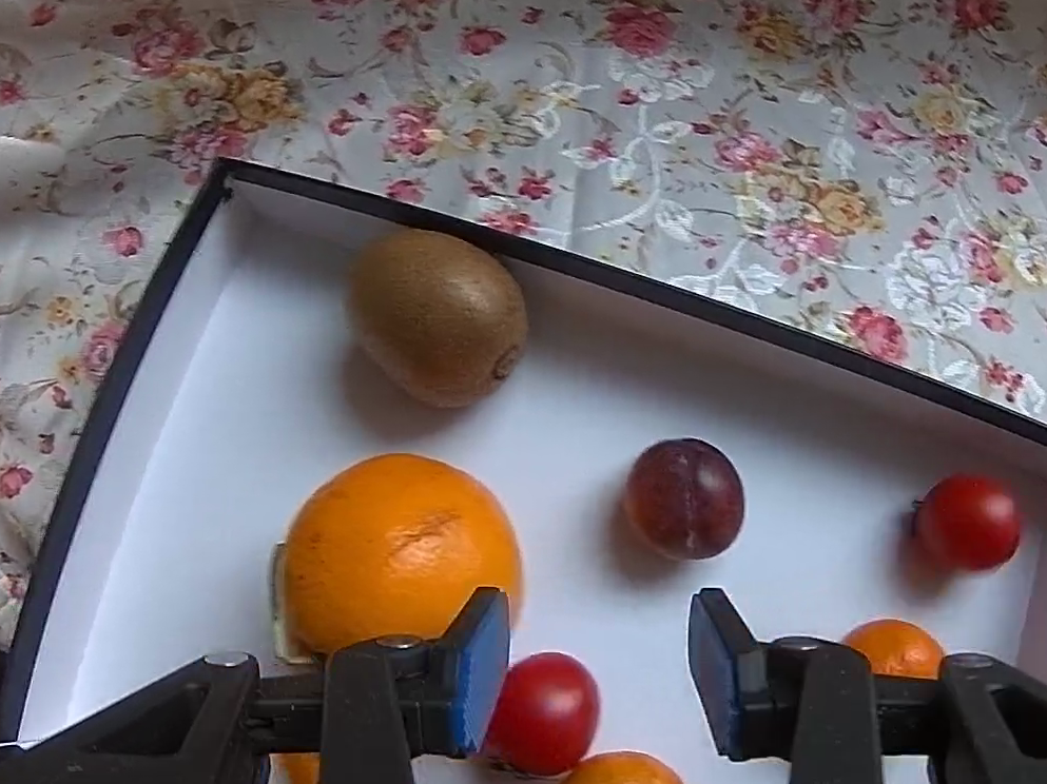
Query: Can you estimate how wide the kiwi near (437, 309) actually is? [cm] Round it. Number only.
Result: 6
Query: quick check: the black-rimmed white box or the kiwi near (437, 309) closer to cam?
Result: kiwi
